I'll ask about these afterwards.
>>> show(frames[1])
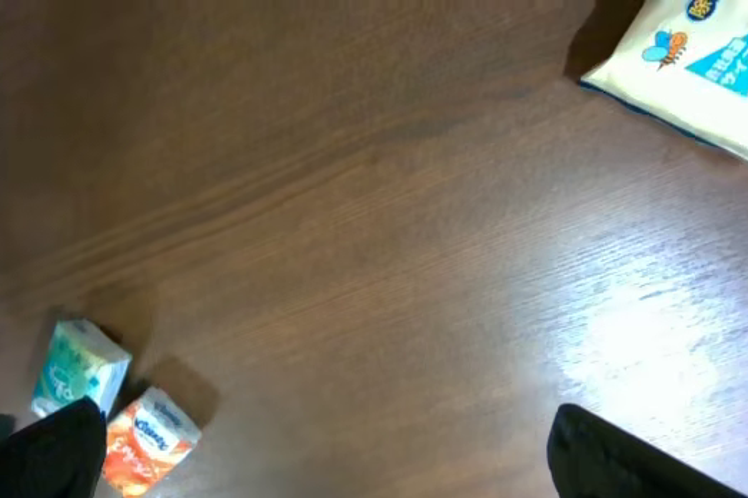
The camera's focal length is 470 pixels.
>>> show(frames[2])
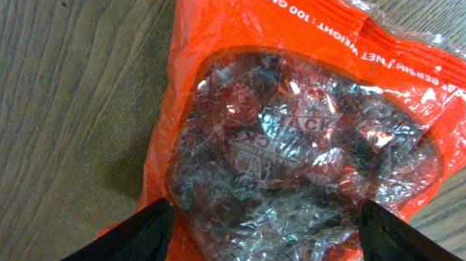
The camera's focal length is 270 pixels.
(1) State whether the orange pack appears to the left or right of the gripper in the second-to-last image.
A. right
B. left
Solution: B. left
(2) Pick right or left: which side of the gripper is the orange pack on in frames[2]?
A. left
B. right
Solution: B. right
